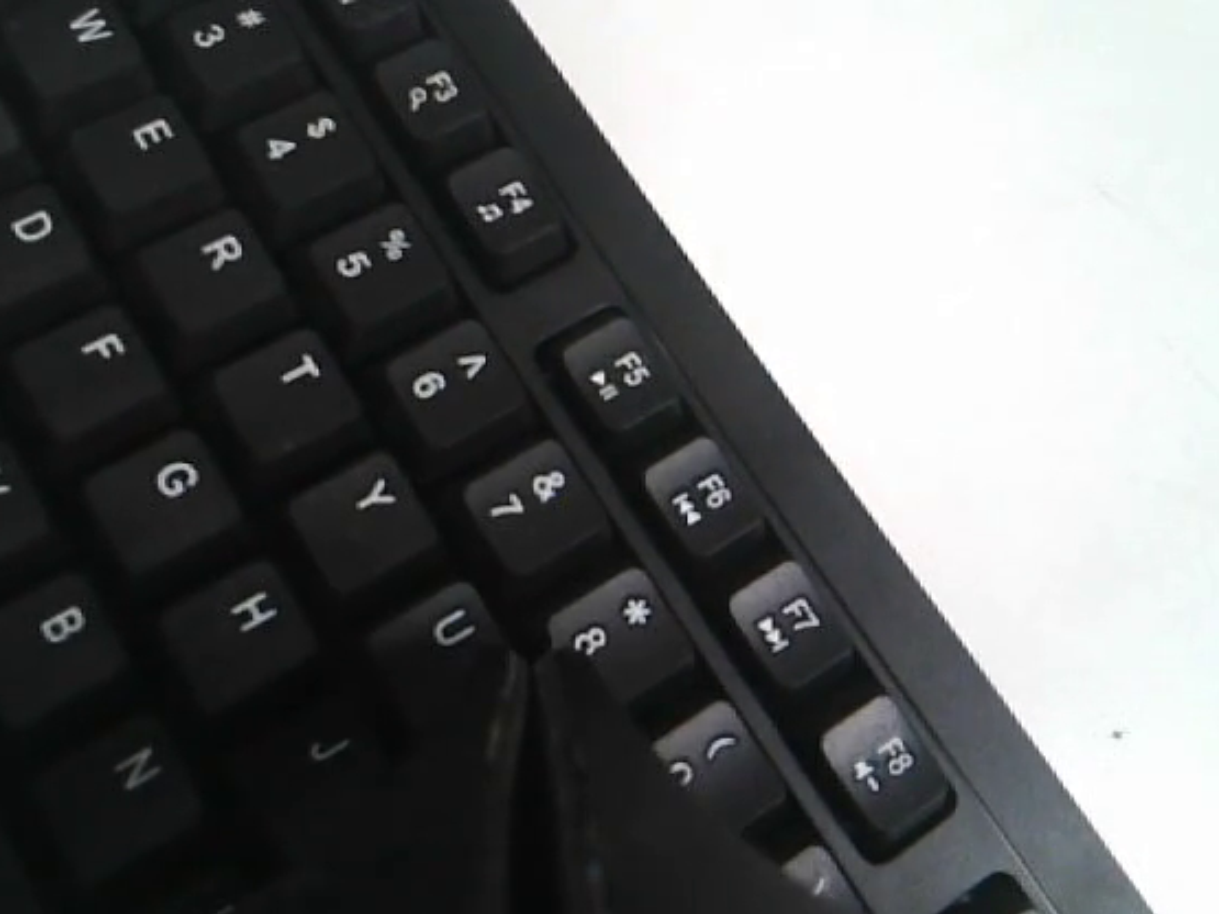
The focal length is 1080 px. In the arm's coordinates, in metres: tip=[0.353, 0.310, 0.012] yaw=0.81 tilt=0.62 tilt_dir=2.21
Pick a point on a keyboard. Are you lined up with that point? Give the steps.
Keyboard: pixel (207, 284)
Going straight down, the gripper lands at: (521, 785)
Offset right in the image ≈ -0.041 m
Offset up in the image ≈ 0.060 m
Image right, in the arm's axes = (cos(yaw), sin(yaw)) = (cos(0.81), sin(0.81)) = (0.689, 0.724)
Image up, in the arm's axes = (-sin(yaw), cos(yaw)) = (-0.724, 0.689)
Move = offset right × image right + offset up × image up = -0.041 × (0.689, 0.724) + 0.060 × (-0.724, 0.689) = (-0.072, 0.012) m
Target = tip + move = (0.353, 0.310) + (-0.072, 0.012) = (0.281, 0.322) m
Distance to move = √((-0.072)² + 0.012²) = 0.073 m
Lined up (within 0.02 m)? 0.073 ≥ 0.02, so no
